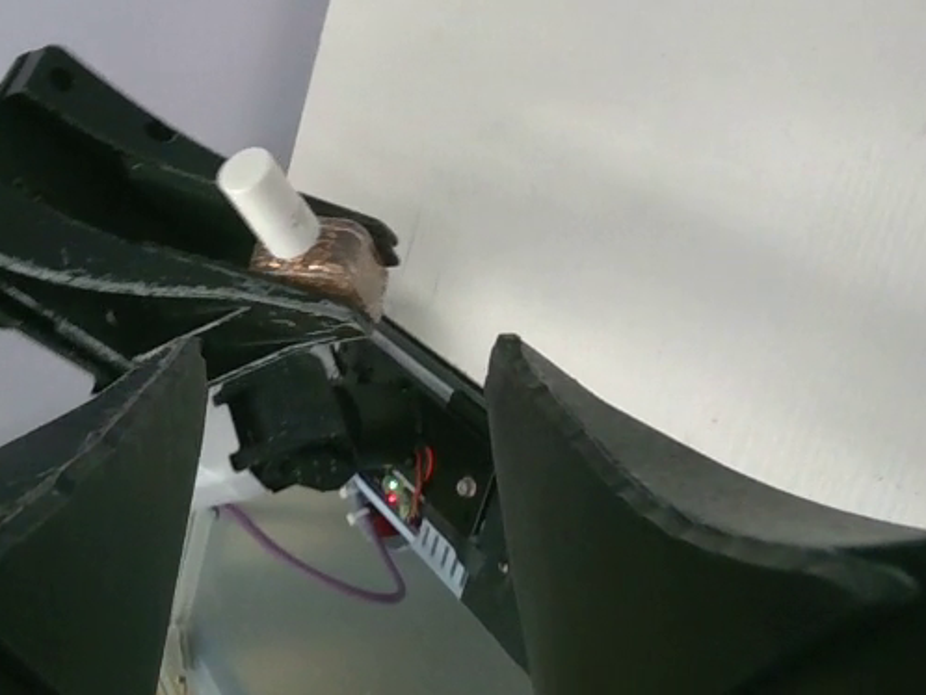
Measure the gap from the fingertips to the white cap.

Approx. 70 millimeters

